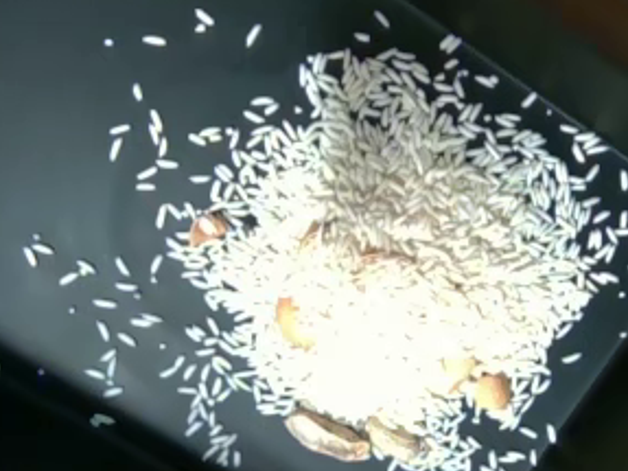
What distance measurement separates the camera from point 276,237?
22.1 cm

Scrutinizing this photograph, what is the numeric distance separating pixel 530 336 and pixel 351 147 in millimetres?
83

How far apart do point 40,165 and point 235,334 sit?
0.08 metres

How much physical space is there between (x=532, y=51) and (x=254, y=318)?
116 mm

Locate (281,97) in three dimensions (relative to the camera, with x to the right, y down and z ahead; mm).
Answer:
(-9, -41, 217)

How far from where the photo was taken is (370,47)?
0.21 meters

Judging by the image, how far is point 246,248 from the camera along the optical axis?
0.22 m

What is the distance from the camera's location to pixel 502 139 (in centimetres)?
21.6

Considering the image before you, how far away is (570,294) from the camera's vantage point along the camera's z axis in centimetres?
22.1

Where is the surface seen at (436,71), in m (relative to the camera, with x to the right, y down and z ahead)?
(0.037, -0.050, 0.214)

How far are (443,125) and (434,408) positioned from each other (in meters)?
0.09

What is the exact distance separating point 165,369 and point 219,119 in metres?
0.08

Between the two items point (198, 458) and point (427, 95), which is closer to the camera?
point (427, 95)

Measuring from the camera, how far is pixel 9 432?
0.720 ft

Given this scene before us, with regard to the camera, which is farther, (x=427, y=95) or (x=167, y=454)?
(x=167, y=454)

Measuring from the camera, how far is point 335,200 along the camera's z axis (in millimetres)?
219

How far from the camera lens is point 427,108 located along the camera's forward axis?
21.5 centimetres

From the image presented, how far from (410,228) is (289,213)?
3.7cm

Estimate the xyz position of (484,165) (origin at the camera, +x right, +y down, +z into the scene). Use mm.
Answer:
(53, -22, 216)

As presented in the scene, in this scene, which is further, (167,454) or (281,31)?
(167,454)

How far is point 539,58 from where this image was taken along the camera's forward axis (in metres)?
0.20
